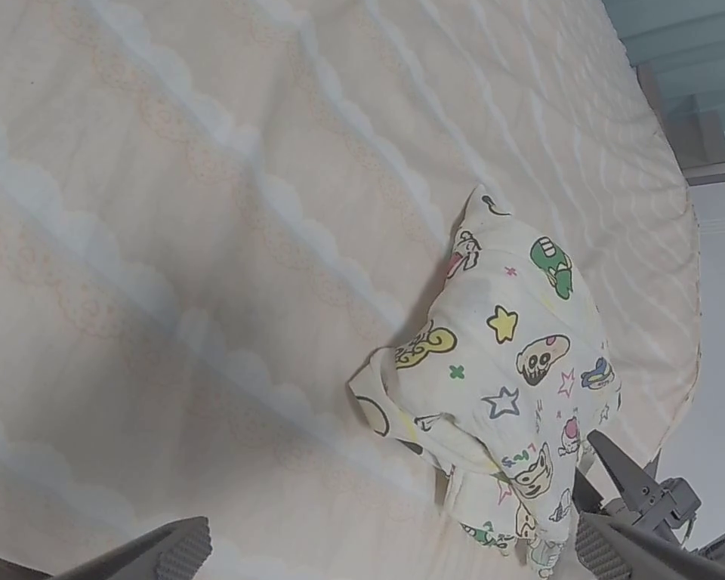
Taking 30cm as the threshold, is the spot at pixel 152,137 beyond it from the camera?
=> No.
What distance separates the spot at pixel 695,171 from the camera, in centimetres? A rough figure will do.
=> That's 115cm.
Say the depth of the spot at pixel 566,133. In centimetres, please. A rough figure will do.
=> It's roughly 44cm from the lens.
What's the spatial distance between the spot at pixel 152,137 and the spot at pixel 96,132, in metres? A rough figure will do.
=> Straight line: 0.02m.
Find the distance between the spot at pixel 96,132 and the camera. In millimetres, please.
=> I'd estimate 132mm.
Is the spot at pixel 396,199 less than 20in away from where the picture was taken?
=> Yes.
